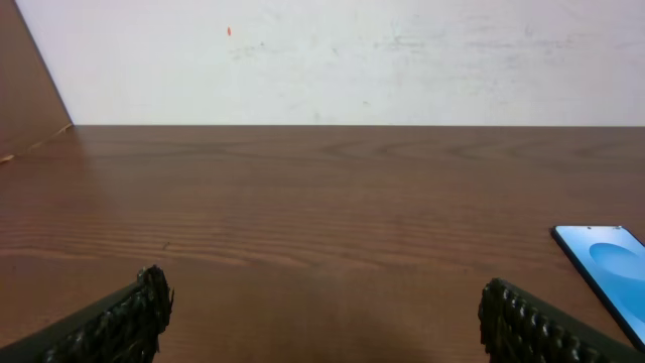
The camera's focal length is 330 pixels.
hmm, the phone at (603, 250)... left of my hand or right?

Right.

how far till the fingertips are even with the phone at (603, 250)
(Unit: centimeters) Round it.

Around 18 cm to go.

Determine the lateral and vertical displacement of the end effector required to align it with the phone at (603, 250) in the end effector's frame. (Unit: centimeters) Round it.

Move 27 cm right and 13 cm down.

